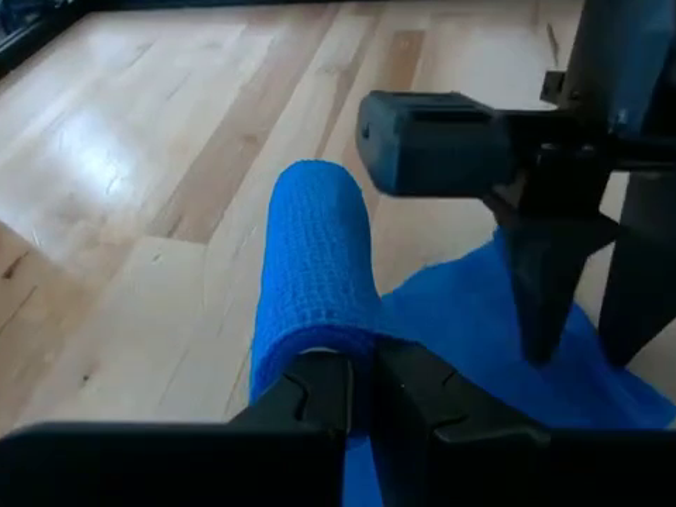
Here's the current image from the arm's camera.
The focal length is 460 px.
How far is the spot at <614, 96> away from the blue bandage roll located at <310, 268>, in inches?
4 inches
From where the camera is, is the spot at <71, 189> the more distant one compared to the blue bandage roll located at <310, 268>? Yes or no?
Yes
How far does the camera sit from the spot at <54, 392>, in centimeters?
20 centimeters
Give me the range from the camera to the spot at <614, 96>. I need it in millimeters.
137 millimeters
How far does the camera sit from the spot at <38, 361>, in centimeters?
21 centimeters
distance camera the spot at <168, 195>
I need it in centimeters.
29 centimeters
